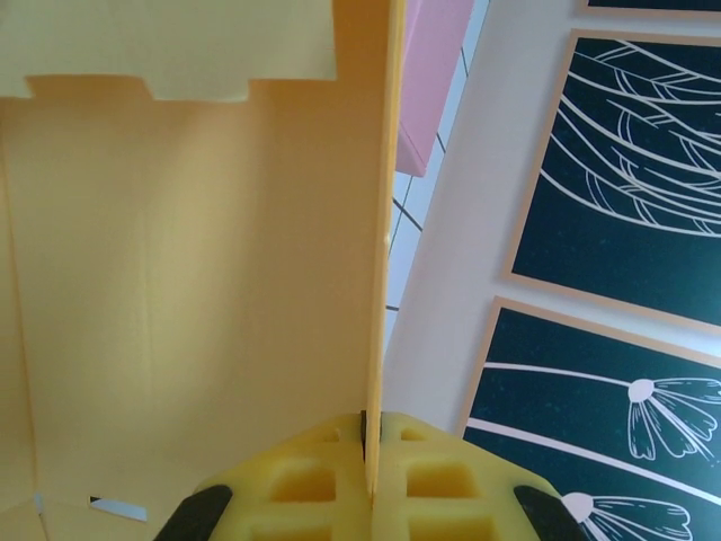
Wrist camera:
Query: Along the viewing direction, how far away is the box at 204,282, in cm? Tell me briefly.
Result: The box at 204,282 sits about 13.6 cm away.
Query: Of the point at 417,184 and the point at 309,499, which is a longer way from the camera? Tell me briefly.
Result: My answer is the point at 417,184.
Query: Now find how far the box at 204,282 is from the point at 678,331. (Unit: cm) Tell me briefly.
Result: Around 52.5 cm.
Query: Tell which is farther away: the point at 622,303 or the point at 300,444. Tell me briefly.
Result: The point at 622,303 lies farther out.
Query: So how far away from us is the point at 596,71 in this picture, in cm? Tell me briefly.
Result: Its depth is about 53.7 cm.
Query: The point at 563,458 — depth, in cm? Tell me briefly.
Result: It's 49.8 cm away.
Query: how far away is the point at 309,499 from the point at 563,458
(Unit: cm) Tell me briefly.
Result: It comes to 51.8 cm.
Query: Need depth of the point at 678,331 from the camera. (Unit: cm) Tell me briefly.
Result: Close to 47.8 cm.
